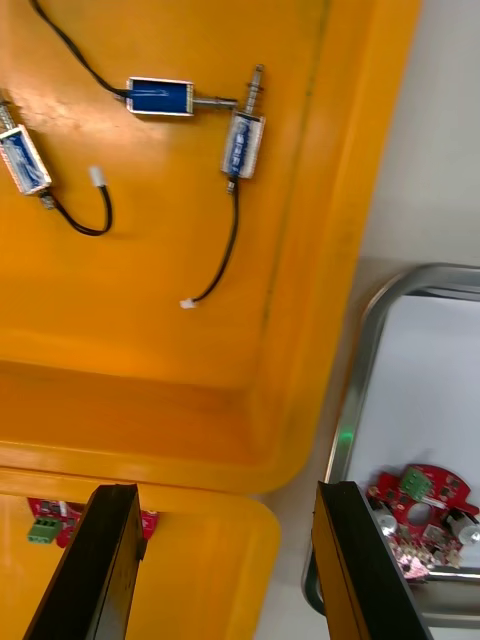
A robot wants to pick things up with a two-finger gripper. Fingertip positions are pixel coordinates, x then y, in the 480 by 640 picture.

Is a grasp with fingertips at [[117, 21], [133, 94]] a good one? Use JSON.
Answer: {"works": false, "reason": "finger_hits_object"}

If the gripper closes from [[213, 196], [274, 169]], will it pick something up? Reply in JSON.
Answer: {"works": false, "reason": "blocked"}

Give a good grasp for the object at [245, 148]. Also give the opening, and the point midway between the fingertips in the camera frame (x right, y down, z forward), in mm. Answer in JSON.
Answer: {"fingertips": [[183, 45], [193, 155]], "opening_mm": 50, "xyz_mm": [-21, -104, 194]}

